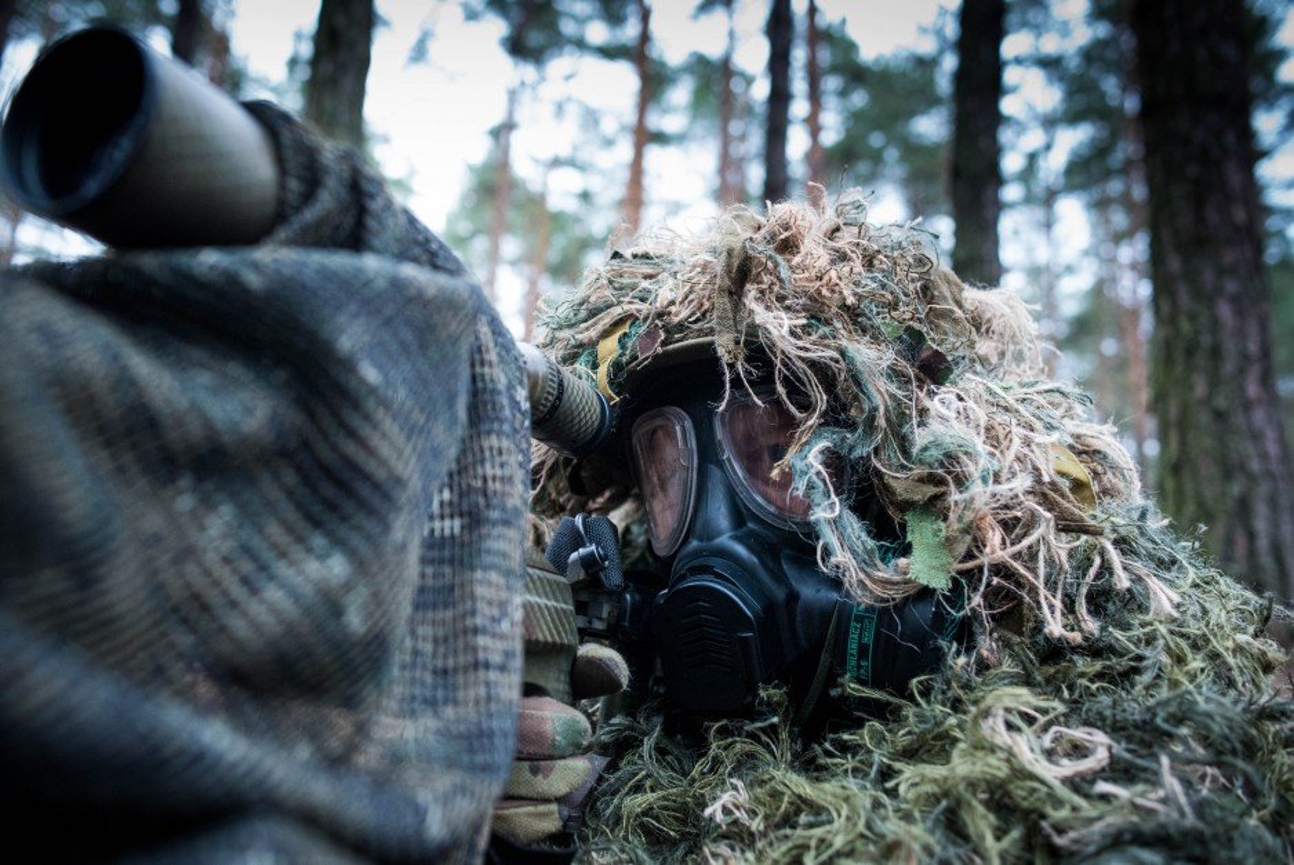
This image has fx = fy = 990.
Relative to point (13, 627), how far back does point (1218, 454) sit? Measured from the camera, point (1218, 454) sits behind point (13, 627) by 55.9 centimeters.
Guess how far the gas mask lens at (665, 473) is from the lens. The camera sees the gas mask lens at (665, 473) at a depth of 55.7 centimeters.
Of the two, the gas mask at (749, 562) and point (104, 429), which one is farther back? Of the two, the gas mask at (749, 562) and point (104, 429), the farther is the gas mask at (749, 562).
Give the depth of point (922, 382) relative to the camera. The camera is separated from point (922, 382) by 51.4 centimeters.
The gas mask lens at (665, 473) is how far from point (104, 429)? Measured in 3D, the distance from point (104, 429) to the gas mask lens at (665, 473) is 32.3 centimeters.
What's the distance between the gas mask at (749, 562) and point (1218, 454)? Measured point to point, the gas mask at (749, 562) and point (1218, 454) are 52.2 centimeters apart.
